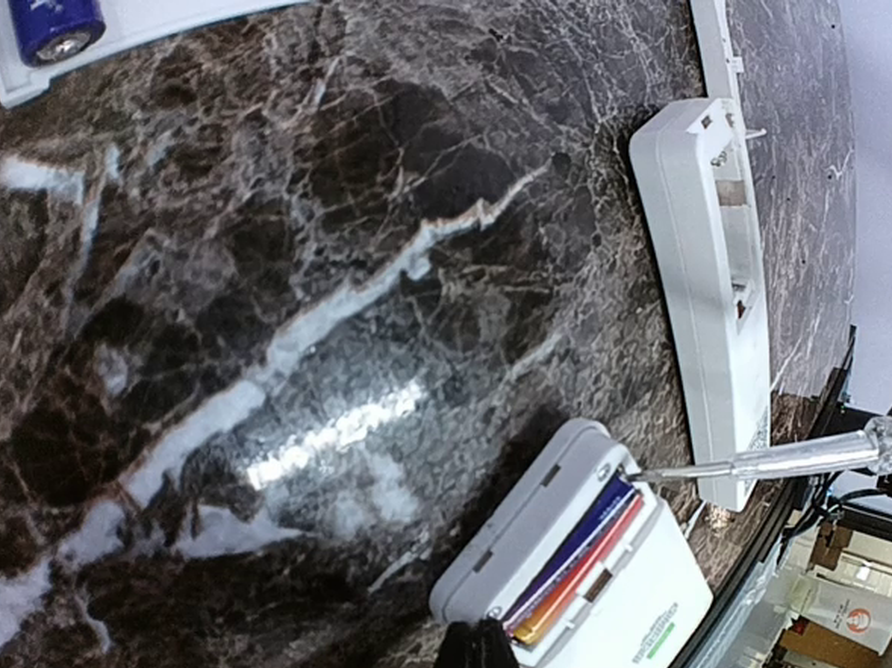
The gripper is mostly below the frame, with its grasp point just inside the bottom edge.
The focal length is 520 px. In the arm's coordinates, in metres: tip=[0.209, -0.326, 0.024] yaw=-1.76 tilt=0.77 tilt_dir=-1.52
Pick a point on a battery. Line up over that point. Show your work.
Battery: pixel (68, 29)
Going straight down, the gripper lands at: (434, 611)
Gap right in the image ≈ -0.053 m
Gap up in the image ≈ 0.101 m
Image right, in the arm's axes = (cos(yaw), sin(yaw)) = (cos(-1.76), sin(-1.76)) = (-0.188, -0.982)
Image up, in the arm's axes = (-sin(yaw), cos(yaw)) = (0.982, -0.188)
Move = gap right × image right + gap up × image up = -0.053 × (-0.188, -0.982) + 0.101 × (0.982, -0.188) = (0.109, 0.033) m
New position = tip + move = (0.209, -0.326) + (0.109, 0.033) = (0.318, -0.293) m
Distance to move = √(0.109² + 0.033²) = 0.114 m
Lined up before the move (within 0.02 m)? 0.114 ≥ 0.02, so no
